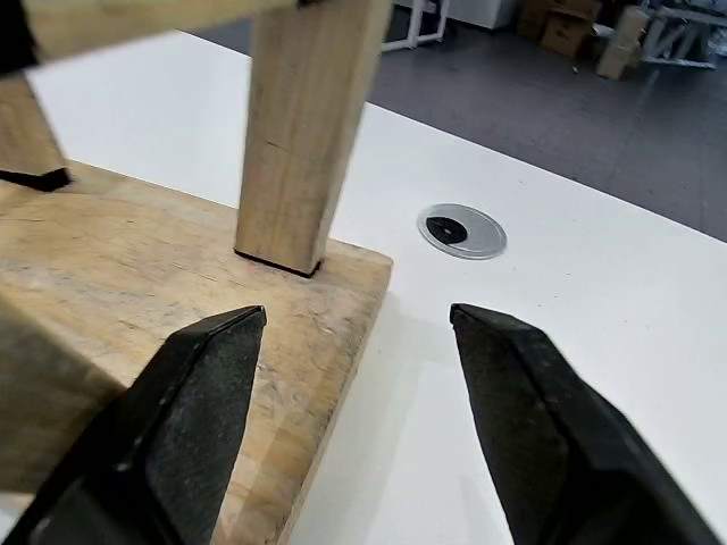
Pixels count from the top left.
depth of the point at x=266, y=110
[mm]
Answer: Approx. 134mm.
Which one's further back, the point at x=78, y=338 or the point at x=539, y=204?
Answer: The point at x=539, y=204.
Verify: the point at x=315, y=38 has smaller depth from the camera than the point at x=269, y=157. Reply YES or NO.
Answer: YES.
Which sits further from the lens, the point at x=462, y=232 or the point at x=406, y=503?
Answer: The point at x=462, y=232.
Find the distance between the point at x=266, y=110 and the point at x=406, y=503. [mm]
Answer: Approx. 155mm.
